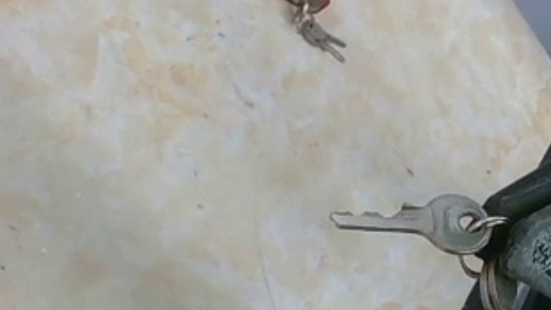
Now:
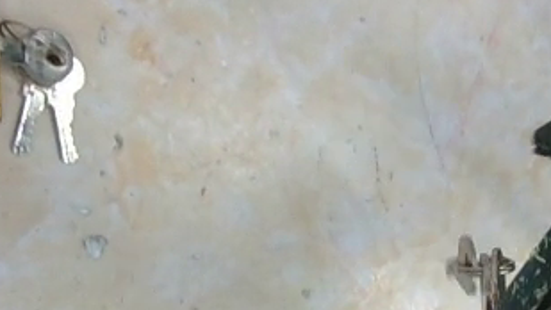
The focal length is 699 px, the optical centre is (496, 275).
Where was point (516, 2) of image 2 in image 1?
[351, 192]
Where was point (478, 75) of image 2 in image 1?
[321, 259]
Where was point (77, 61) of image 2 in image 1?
out of view
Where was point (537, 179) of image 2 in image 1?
out of view
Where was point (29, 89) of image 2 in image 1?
out of view
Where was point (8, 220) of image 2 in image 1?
out of view
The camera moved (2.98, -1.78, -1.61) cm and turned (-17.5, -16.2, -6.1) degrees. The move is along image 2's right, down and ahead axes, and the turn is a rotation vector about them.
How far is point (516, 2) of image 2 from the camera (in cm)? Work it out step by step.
Match in image 1: (351, 192)
Lens distortion: small
Without the rotation = (351, 192) rotated by (17.5, 16.2, 6.1) degrees = (570, -43)
Shift in x = 570 - 516 = 54 px
Pixels from centre = 570 - 496 = 74 px
Depth = (focal length × move right - pixels from centre × move ahead) / shift = (699 × 2.98 - 74 × (-1.61)) / 54 = (2083.02 - (-119.14)) / 54 = 2202.16 / 54 = 40.8 cm
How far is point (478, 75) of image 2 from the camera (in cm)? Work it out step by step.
Match in image 1: (321, 259)
Lens distortion: small
Without the rotation = (321, 259) rotated by (17.5, 16.2, 6.1) degrees = (534, 31)
Shift in x = 534 - 478 = 56 px
Pixels from centre = 534 - 496 = 38 px
Depth = (focal length × move right - pixels from centre × move ahead) / shift = (699 × 2.98 - 38 × (-1.61)) / 56 = (2083.02 - (-61.18)) / 56 = 2144.2 / 56 = 38.3 cm
